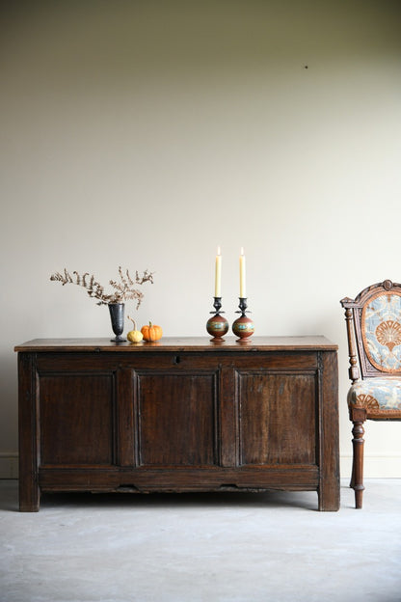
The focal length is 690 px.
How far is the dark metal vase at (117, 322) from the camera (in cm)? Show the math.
Endpoints: (116, 302), (117, 342)
Physical span ≈ 20.5 cm
Span in the image = √((117 − 116)² + (342 − 302)²) = 40 px
Depth = focal length × physical span ÷ span in the image = 690 × 20.5 ÷ 40 = 353.6 cm
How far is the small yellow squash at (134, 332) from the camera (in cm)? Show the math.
Endpoints: (132, 318), (132, 344)
Physical span ≈ 12.7 cm
Span in the image = 344 − 318 = 26 px
Depth = focal length × physical span ÷ span in the image = 690 × 12.7 ÷ 26 = 337.0 cm
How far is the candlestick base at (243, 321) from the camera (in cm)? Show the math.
Endpoints: (242, 297), (242, 343)
Physical span ≈ 22.6 cm
Span in the image = 343 − 297 = 46 px
Depth = focal length × physical span ÷ span in the image = 690 × 22.6 ÷ 46 = 339.0 cm
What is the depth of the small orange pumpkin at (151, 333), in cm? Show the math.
Endpoints: (141, 332), (162, 332)
Physical span ≈ 10.8 cm
Span in the image = 162 − 141 = 21 px
Depth = focal length × physical span ÷ span in the image = 690 × 10.8 ÷ 21 = 354.9 cm
